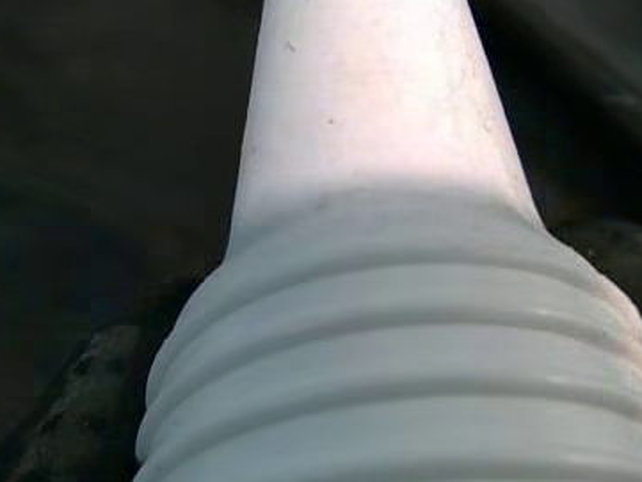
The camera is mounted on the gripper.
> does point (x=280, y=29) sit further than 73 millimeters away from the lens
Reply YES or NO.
YES
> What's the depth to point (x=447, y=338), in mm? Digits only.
55
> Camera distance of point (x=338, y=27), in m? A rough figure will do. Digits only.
0.09
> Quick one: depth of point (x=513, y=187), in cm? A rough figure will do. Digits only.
8
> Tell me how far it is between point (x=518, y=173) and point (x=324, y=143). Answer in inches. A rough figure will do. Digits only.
1
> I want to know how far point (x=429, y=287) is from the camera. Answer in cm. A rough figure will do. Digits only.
6
